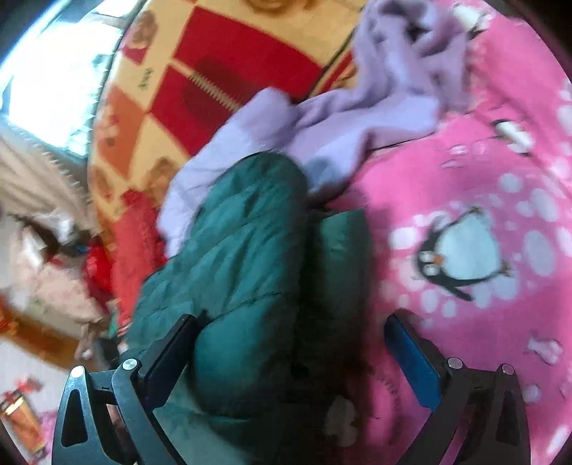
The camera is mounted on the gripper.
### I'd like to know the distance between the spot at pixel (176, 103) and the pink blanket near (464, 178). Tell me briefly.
Around 44.9 cm, point to point.

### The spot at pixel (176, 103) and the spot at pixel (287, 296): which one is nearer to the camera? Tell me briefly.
the spot at pixel (287, 296)

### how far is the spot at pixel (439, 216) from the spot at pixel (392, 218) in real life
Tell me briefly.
I get 3.4 cm.

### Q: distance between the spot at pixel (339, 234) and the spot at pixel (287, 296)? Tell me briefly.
Just about 4.5 cm.

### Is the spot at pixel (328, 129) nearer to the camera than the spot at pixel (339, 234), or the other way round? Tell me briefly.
The spot at pixel (339, 234) is closer to the camera.

